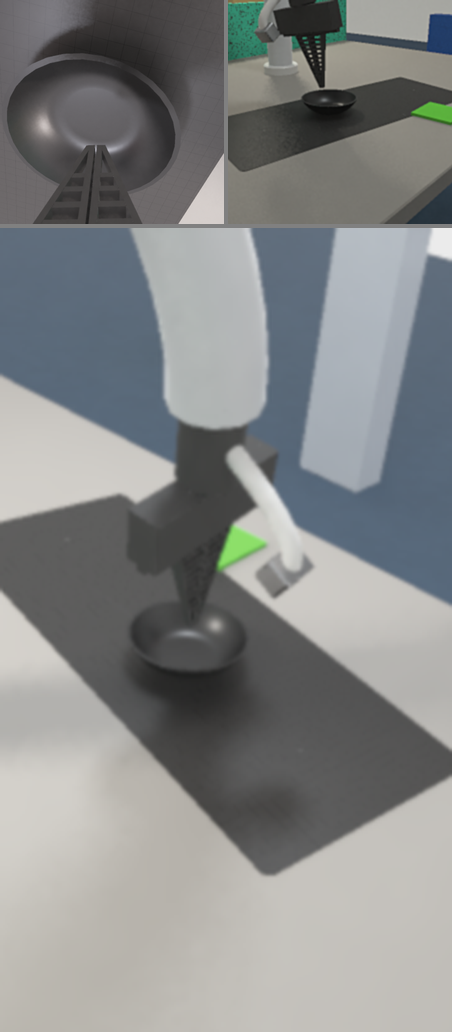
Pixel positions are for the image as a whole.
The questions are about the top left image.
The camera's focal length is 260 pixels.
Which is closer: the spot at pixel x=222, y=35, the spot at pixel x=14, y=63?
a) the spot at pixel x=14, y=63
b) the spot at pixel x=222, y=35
b
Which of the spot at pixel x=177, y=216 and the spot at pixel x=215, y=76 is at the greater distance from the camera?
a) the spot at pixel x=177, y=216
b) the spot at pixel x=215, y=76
a
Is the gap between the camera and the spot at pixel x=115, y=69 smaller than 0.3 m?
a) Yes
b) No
a
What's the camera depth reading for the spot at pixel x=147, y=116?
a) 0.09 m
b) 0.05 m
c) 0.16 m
c
